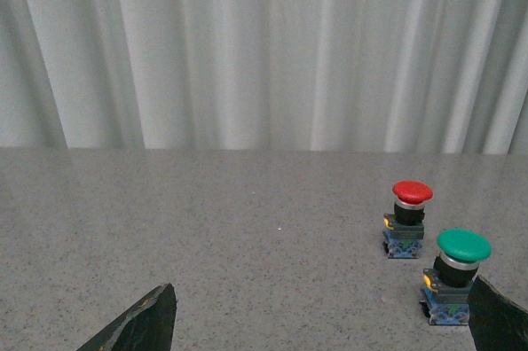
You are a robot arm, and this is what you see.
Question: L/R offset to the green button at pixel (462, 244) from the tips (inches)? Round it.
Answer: For the green button at pixel (462, 244): 5 inches to the right.

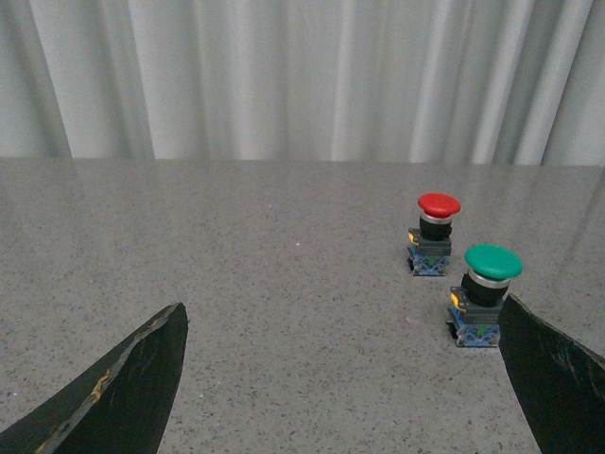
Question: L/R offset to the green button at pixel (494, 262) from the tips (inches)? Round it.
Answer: For the green button at pixel (494, 262): 5 inches to the right.

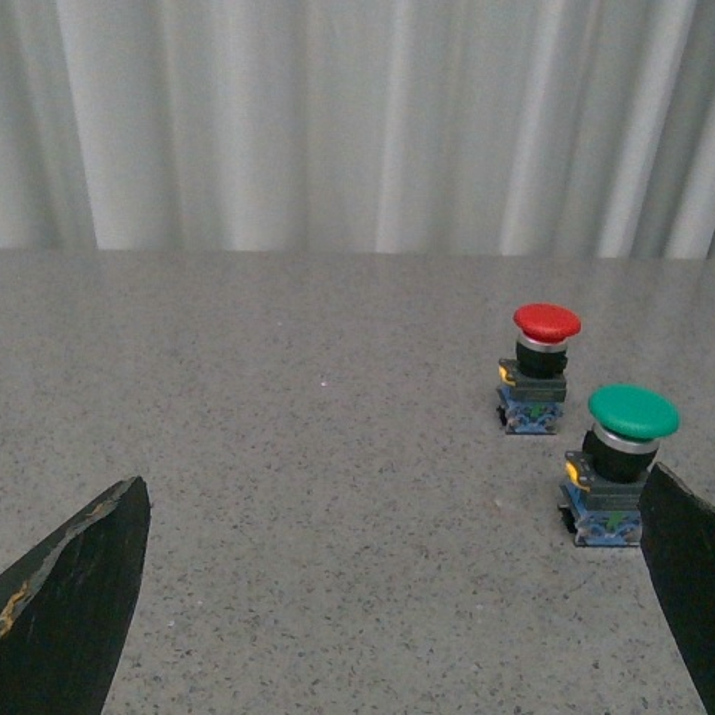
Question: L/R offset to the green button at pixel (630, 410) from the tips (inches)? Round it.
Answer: For the green button at pixel (630, 410): 5 inches to the right.

